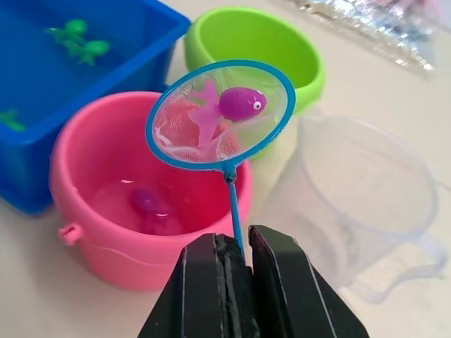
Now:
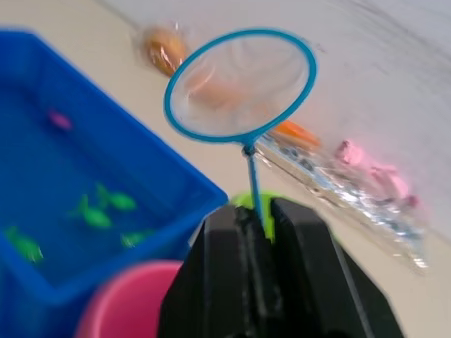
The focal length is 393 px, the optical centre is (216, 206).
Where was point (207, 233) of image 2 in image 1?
on the gripper
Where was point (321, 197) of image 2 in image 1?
[314, 13]
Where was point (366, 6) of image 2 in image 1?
out of view
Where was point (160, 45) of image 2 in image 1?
out of view
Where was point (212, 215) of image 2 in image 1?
on the gripper
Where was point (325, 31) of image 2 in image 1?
out of view
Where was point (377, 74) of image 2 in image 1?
out of view
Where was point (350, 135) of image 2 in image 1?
out of view
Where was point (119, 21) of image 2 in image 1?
out of view
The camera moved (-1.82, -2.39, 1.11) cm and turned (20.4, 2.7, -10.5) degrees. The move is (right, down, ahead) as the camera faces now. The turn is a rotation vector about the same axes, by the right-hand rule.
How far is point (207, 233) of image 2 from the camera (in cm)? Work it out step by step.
In image 1: it moves with the camera, so can't triangulate
Estimated depth ≈ 7.2 cm
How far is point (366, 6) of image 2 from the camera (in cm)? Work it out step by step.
In image 1: out of view, so can't triangulate
Estimated depth ≈ 62.8 cm
